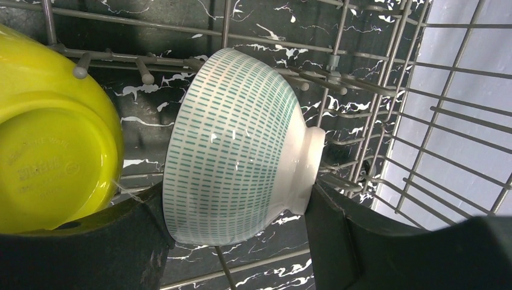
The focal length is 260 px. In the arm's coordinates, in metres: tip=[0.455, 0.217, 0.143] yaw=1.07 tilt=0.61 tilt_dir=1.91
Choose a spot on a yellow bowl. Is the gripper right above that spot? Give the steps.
Yellow bowl: at (61, 134)
Going straight down, the gripper lands at: (242, 178)
Offset right in the image ≈ -0.076 m
Offset up in the image ≈ 0.041 m
Image right, in the arm's axes = (cos(yaw), sin(yaw)) = (cos(1.07), sin(1.07)) = (0.480, 0.877)
Image up, in the arm's axes = (-sin(yaw), cos(yaw)) = (-0.877, 0.480)
Move = offset right · image right + offset up · image up = -0.076 · (0.480, 0.877) + 0.041 · (-0.877, 0.480) = (-0.072, -0.047) m
New position = tip + move = (0.455, 0.217) + (-0.072, -0.047) = (0.383, 0.170) m
Distance to move = √((-0.072)² + (-0.047)²) = 0.086 m
Lined up (within 0.02 m)? 0.086 ≥ 0.02, so no
